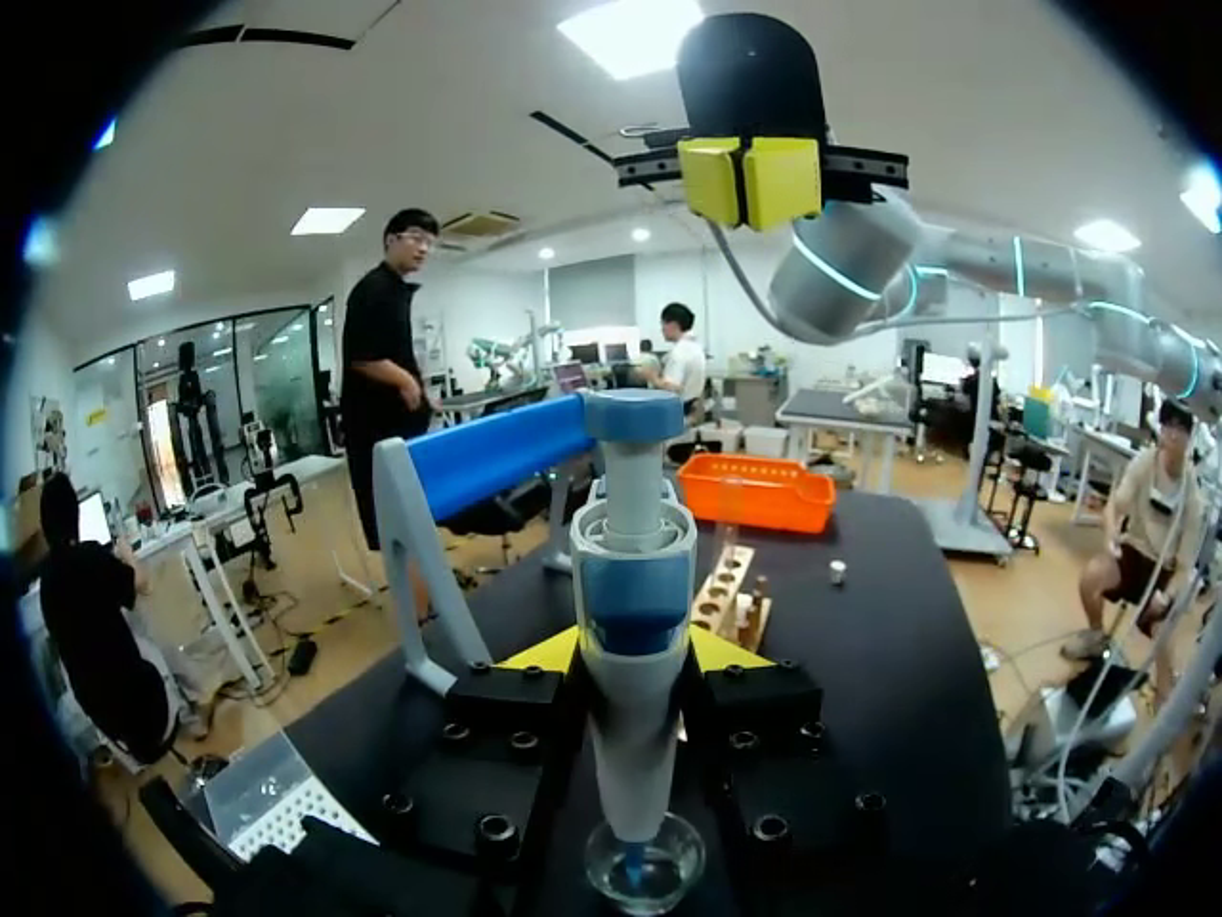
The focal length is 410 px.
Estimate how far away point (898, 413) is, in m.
1.742
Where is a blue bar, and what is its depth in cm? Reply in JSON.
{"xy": [478, 459], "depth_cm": 34.1}
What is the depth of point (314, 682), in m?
1.122
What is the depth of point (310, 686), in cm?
109.7
